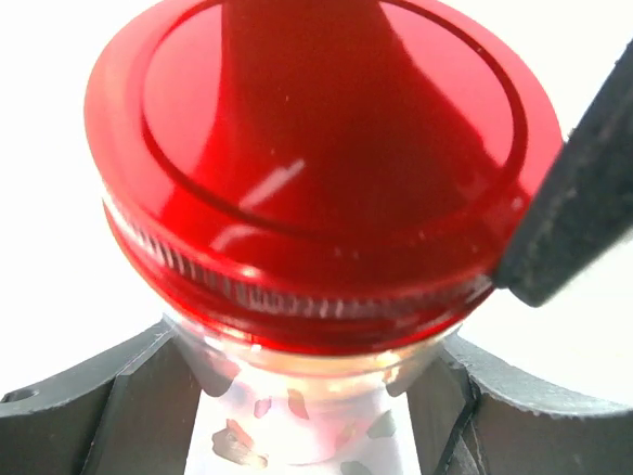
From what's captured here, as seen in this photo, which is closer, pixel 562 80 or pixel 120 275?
pixel 120 275

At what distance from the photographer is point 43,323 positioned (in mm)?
162

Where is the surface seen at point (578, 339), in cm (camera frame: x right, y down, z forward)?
(10.9, 4.3, 17.0)

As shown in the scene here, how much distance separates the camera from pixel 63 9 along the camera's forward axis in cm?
24.4

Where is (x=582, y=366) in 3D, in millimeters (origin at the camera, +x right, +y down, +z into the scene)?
(107, 52, 166)

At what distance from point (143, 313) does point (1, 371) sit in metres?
0.051

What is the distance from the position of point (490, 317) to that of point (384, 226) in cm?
14.8

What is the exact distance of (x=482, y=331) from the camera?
0.559 ft

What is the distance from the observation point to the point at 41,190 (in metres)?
0.189

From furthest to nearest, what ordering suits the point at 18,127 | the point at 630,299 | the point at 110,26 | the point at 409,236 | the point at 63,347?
the point at 110,26
the point at 18,127
the point at 630,299
the point at 63,347
the point at 409,236

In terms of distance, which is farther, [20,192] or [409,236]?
[20,192]

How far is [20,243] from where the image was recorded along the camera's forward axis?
0.177 meters

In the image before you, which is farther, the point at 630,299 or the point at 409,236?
the point at 630,299

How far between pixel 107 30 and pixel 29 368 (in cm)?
18.4

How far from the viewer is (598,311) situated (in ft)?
0.580

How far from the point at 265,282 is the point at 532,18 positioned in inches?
11.95

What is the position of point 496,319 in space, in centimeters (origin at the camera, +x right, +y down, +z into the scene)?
(7.5, 3.4, 17.3)

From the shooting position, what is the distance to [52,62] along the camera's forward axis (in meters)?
0.225

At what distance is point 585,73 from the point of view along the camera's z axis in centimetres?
24.7

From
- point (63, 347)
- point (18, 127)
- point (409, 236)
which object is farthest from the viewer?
point (18, 127)

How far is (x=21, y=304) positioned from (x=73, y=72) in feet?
0.416

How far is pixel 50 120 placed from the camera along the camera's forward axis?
0.680 feet

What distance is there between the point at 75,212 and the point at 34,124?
0.057 meters
